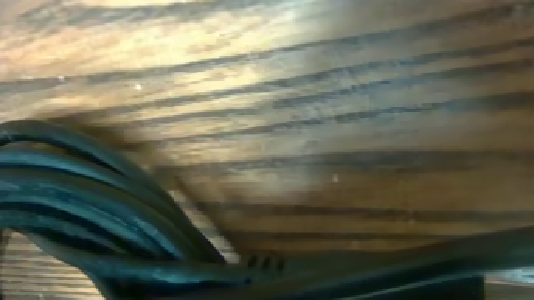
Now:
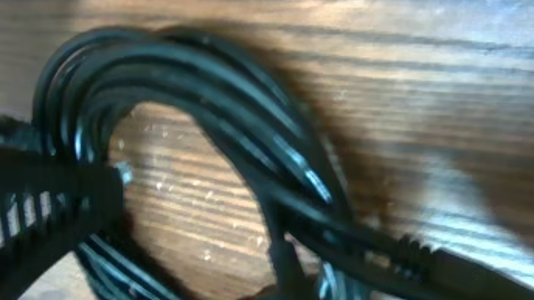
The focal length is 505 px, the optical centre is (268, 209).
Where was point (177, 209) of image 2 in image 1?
out of view
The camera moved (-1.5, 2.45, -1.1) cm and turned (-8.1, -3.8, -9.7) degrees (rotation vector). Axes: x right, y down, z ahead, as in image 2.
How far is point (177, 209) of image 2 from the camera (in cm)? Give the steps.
Same point in image 1: out of view, so can't triangulate
Depth by eye ≈ 17.1 cm
